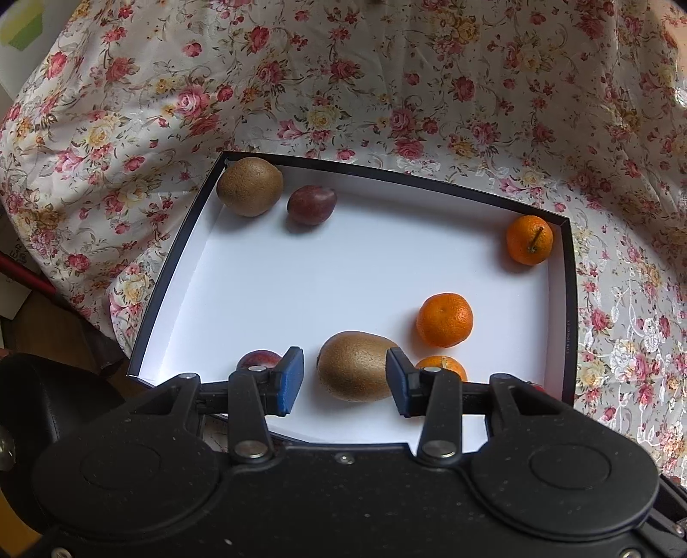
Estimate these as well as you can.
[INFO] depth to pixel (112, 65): 0.149 m
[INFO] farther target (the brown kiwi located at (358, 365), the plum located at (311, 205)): the plum
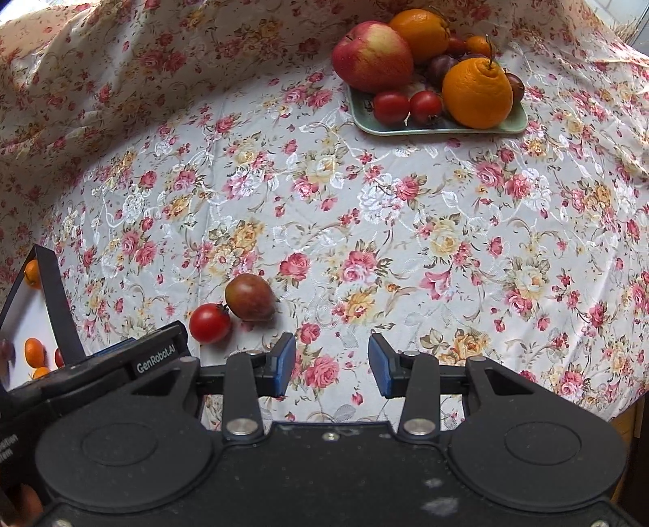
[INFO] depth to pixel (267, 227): 0.254 m
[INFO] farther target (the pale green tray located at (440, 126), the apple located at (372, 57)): the pale green tray
